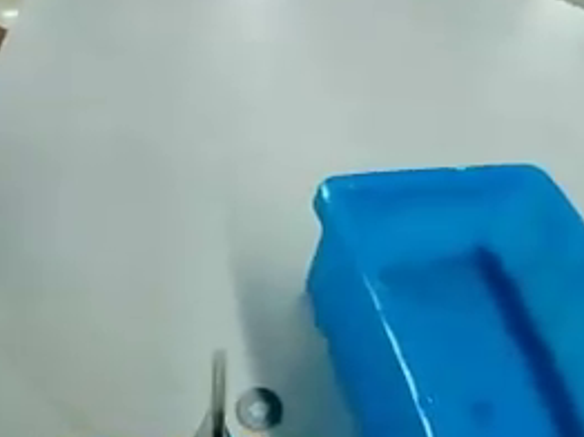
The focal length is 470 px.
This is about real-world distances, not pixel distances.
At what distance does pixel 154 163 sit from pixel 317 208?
0.11 meters

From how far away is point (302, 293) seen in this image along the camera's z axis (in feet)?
0.64

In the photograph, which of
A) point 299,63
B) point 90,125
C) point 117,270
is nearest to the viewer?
point 117,270

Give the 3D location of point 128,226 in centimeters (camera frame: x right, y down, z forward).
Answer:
(-7.2, 0.4, 19.9)

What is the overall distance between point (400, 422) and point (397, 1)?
0.47 m

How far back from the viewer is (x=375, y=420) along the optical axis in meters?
0.14

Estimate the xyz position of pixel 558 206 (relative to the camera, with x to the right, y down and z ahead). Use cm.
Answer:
(12.0, -0.5, 18.7)

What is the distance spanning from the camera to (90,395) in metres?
0.14

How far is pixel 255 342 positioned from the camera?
174 mm

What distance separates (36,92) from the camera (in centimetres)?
25.6

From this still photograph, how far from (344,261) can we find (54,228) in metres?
0.13

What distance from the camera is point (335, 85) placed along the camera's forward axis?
0.31 metres

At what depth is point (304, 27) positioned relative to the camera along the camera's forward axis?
37.5 cm

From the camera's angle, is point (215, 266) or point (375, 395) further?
point (215, 266)

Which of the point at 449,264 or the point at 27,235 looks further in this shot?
the point at 449,264

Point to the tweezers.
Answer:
[217, 409]

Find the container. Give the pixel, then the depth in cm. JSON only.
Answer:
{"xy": [469, 319], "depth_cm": 19.7}

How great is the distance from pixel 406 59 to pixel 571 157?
0.516 ft

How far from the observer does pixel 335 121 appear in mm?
283
